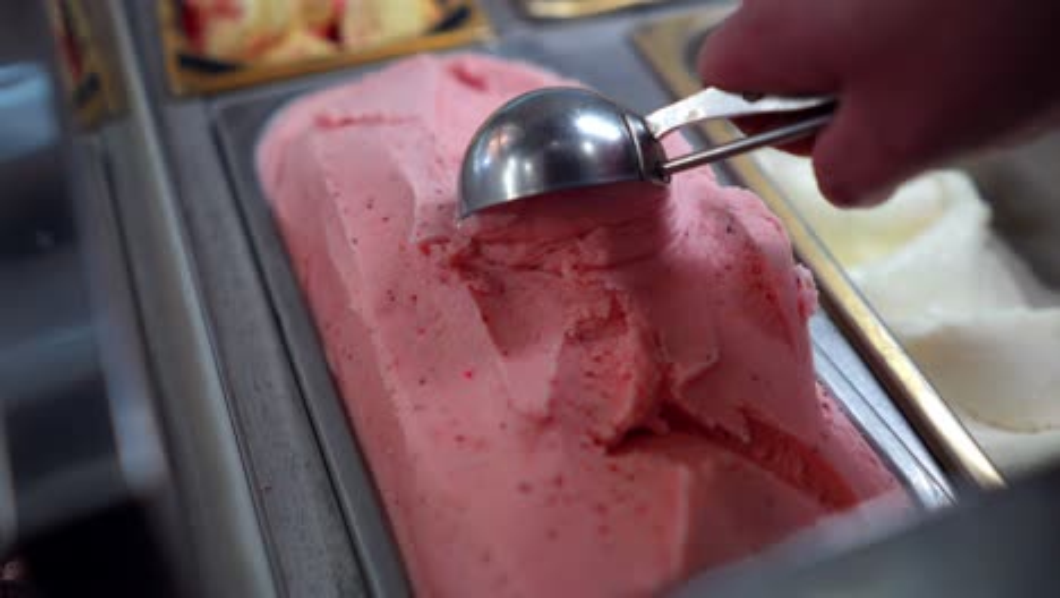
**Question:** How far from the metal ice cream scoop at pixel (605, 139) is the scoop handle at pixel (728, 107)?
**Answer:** 3.7 cm.

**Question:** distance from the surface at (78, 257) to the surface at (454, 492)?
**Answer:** 12.3 cm.

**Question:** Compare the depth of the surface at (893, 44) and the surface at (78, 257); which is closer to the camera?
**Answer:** The surface at (893, 44).

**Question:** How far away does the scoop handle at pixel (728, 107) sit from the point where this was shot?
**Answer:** 41.7 cm.

